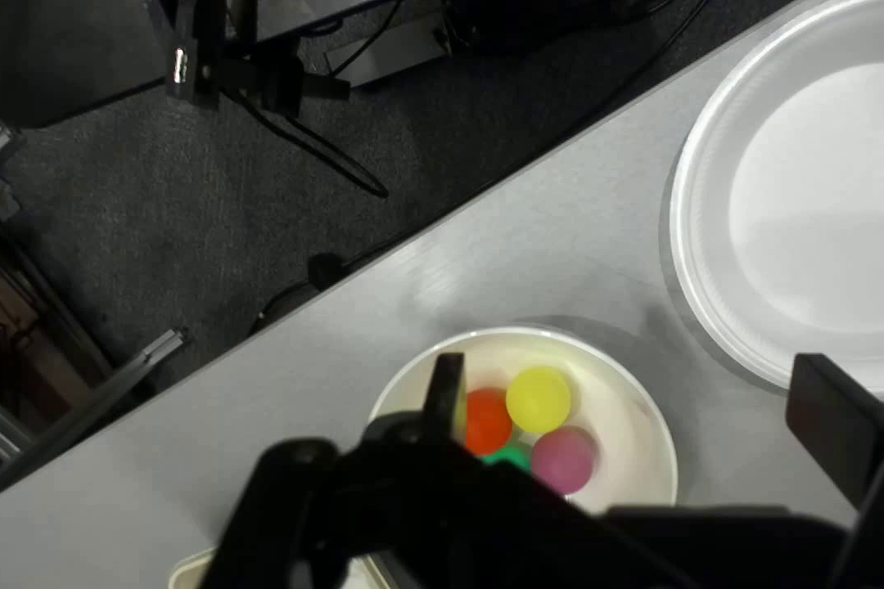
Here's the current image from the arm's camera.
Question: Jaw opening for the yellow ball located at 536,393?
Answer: It measures about 38 millimetres.

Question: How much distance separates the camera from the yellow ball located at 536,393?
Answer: About 358 millimetres.

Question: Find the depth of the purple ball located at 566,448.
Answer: Its depth is about 368 millimetres.

